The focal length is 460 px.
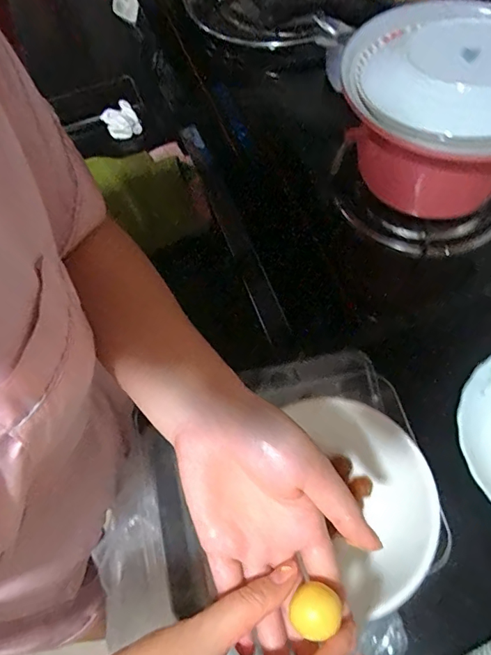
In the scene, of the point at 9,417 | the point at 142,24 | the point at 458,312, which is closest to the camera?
the point at 9,417

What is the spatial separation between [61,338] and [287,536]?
0.550 ft

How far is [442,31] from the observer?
441mm

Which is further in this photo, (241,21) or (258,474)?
(241,21)

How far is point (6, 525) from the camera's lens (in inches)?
9.76

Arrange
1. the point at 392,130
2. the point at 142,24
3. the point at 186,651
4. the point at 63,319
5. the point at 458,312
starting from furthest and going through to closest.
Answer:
the point at 142,24 > the point at 458,312 > the point at 392,130 > the point at 63,319 > the point at 186,651

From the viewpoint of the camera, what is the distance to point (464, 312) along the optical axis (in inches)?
21.92

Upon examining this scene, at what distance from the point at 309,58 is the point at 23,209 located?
0.570 meters

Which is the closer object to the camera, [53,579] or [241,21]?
[53,579]

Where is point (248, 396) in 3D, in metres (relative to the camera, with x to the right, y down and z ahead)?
(0.002, 0.041, 0.264)

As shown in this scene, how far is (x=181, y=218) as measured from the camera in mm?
665

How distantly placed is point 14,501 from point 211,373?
0.422 ft

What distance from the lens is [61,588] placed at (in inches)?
15.99

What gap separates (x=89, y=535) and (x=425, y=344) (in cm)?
45.6

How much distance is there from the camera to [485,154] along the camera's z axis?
35.1 cm

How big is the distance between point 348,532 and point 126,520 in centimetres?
25.1

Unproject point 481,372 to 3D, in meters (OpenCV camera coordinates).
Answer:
(0.238, 0.046, 0.444)

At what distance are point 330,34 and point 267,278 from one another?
286 mm

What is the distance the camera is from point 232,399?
0.263m

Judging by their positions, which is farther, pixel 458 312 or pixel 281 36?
pixel 281 36

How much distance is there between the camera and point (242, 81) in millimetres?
700

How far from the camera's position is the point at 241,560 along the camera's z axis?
253 mm

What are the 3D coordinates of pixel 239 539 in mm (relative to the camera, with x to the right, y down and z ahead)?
(-3, 122, 254)
